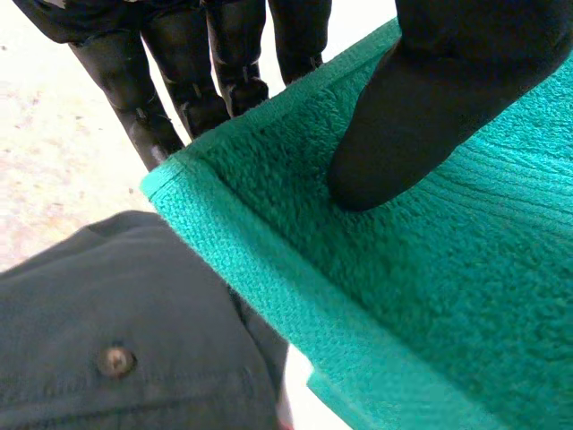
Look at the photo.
Estimate how far from the lens pixel (26, 50) is. Measure in cm. A rough figure will do. Spell it out.
Answer: forty-five centimetres
how far between pixel (22, 187) and pixel (26, 50)
Measure in cm. A rough figure will do. Spell it out.
Answer: eighteen centimetres
How far off is pixel (22, 187) from whoever took this picture in cm? A rough figure will do. Spell it out.
Answer: forty-seven centimetres
distance from camera to pixel (75, 59) in cm? A rough figure will do. Spell it out.
Answer: forty-eight centimetres
What's the length of the vector from pixel (113, 308) to pixel (25, 70) in cm? A rough figure will do. Spell it out.
Answer: forty-three centimetres
Determine whether pixel (34, 252) or pixel (113, 308) is closer to the camera.
Answer: pixel (113, 308)
